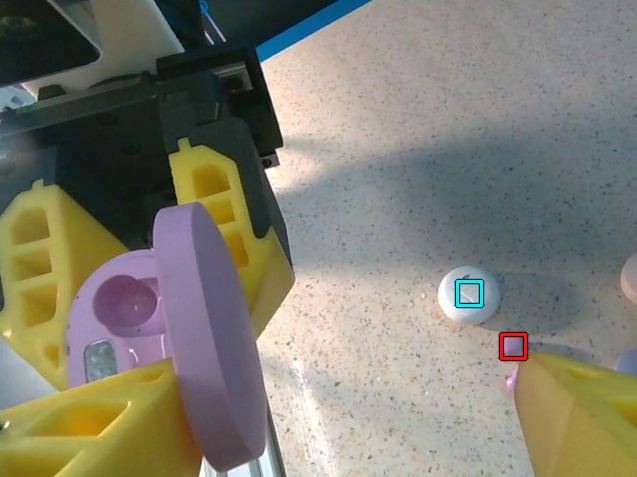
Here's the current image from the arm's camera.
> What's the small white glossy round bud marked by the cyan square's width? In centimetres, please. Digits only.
4.9
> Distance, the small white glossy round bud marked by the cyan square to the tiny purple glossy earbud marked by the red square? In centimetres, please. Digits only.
5.1
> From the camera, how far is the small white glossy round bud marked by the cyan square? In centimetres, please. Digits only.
34.9
